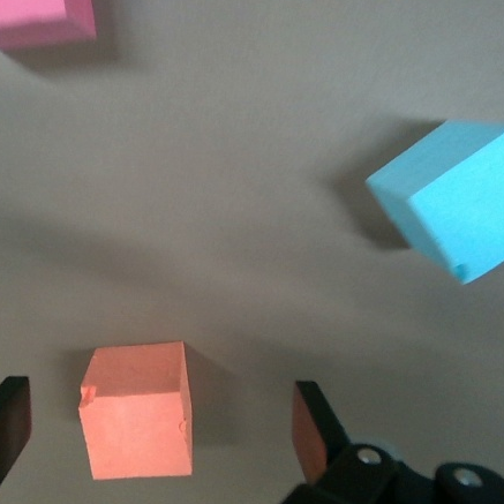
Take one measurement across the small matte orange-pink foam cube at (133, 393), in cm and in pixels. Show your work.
Actual size ≈ 8.0 cm
Edge pixels: (130, 346), (140, 476)
Apparent size = sqrt((140 - 130)^2 + (476 - 346)^2) = 130 px
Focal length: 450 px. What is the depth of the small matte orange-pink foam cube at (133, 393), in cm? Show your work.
Distance from the camera = focal length * actual size / apparent size = 450 * 8.0 / 130 = 27.7 cm
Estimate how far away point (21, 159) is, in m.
0.280
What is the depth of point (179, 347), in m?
0.305
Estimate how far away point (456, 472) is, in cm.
9.7
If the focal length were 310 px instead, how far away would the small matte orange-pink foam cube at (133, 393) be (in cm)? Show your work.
Distance from the camera = focal length * actual size / apparent size = 310 * 8.0 / 130 = 19.1 cm
